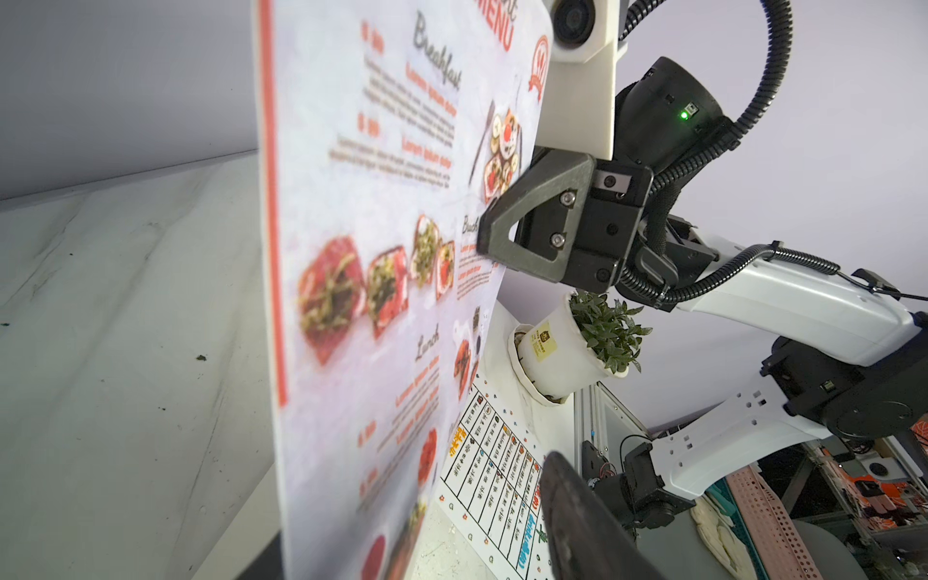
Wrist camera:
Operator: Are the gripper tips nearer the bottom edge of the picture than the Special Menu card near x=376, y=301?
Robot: Yes.
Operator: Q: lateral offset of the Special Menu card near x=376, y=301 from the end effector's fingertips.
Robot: Approximately 1.6 centimetres left.
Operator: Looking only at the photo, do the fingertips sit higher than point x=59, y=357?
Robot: No.
